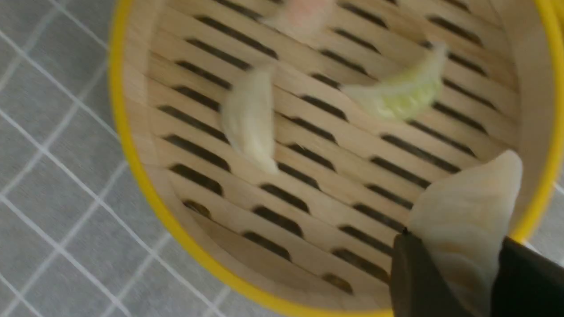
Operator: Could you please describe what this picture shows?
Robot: A dark gripper holds a pale, dumpling-like item over a round, slatted steamer basket with a yellow rim, which holds white, green and pinkish pieces and sits on a grey tiled surface.
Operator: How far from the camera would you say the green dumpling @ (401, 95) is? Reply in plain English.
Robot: The green dumpling @ (401, 95) lies at roughly 21.3 cm from the camera.
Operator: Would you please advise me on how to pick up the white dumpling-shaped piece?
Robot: Grip it gently across its narrow middle and lift it straight up, so that it isn't squashed.
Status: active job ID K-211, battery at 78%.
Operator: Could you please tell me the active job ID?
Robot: The active job ID is K-211.
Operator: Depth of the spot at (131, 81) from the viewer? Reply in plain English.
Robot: The camera sees the spot at (131, 81) at a depth of 21.6 cm.
